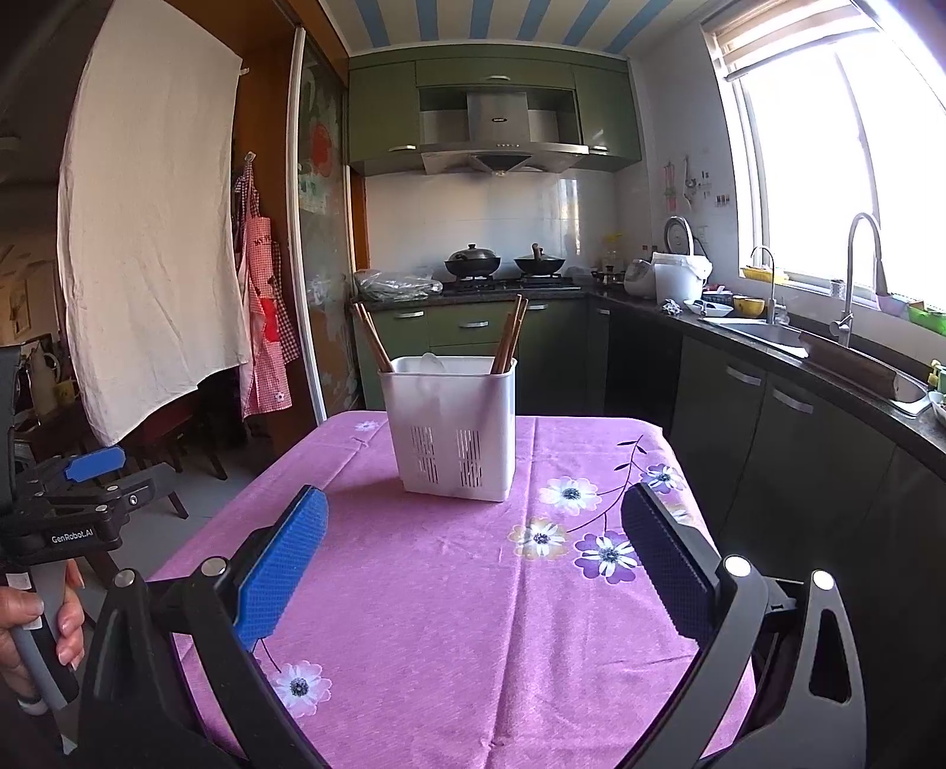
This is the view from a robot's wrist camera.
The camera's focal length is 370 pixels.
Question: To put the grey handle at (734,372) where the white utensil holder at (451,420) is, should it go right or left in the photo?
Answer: left

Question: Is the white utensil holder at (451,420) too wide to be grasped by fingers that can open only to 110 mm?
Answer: yes

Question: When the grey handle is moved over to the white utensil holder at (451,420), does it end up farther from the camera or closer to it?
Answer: closer

